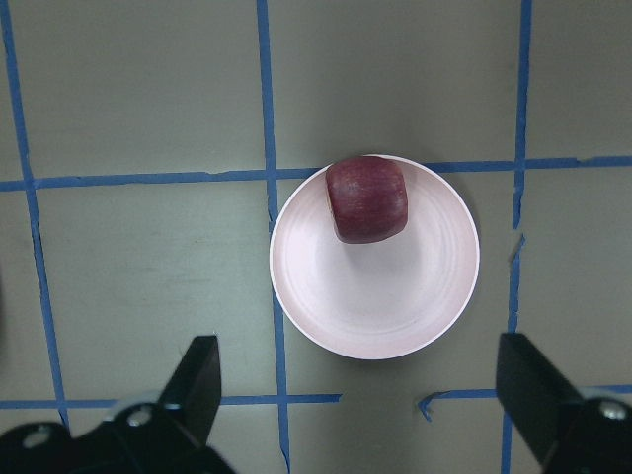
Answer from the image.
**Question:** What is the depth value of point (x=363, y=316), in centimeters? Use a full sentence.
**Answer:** The distance between the lens and point (x=363, y=316) is 46.8 cm.

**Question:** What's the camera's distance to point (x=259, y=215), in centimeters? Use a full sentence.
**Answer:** Point (x=259, y=215) has a depth from the camera of 45.7 cm.

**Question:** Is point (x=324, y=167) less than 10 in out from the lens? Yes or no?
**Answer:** no

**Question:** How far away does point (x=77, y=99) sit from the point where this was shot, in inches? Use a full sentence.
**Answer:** Point (x=77, y=99) is at a depth of 17.3 in.

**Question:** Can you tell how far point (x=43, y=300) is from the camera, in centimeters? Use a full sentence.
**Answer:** The range from the camera to point (x=43, y=300) is 47.5 cm.

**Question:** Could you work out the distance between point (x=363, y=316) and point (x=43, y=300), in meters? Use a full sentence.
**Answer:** Taking depth into account, point (x=363, y=316) and point (x=43, y=300) are 0.330 m apart.

